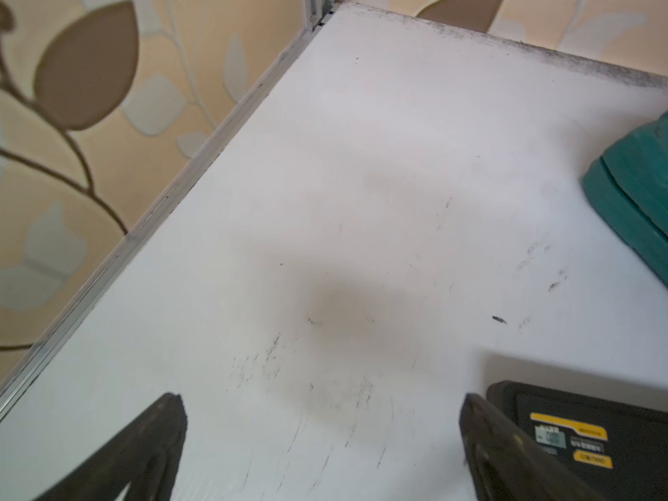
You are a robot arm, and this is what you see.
Can you tell how far the spot at <298, 18> is from the camera?
(A) 16.0 in (B) 9.4 in
Answer:
A
Can you tell how far the spot at <415, 320> is from the camera?
(A) 8.2 in (B) 4.0 in
Answer:
A
Can you tell how far the spot at <330, 308> is from the camera?
(A) 8.4 in (B) 13.8 in
Answer:
A
Can you tell how far the spot at <319, 238> is from the camera?
(A) 4.5 in (B) 9.4 in (C) 2.2 in (D) 19.5 in
Answer:
B
Can you tell how far the spot at <114, 465> is from the camera?
(A) 2.5 in (B) 4.3 in
Answer:
A
Can you tell how far the spot at <32, 481> is from the camera?
(A) 6.8 in (B) 4.8 in
Answer:
A
Let me know the depth of the spot at <178, 134>.
(A) 3.1 in (B) 6.1 in (C) 11.9 in
Answer:
C
